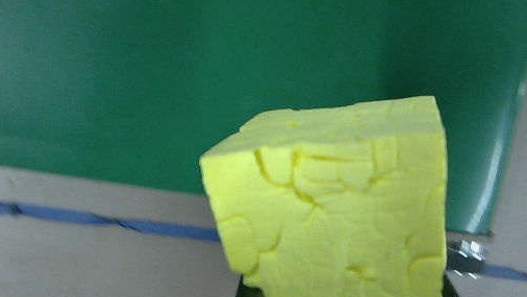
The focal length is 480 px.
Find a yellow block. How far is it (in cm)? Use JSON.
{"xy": [332, 217], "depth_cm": 11.9}
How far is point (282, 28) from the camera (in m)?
0.264
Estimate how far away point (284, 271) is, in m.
0.124
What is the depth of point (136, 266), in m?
0.348
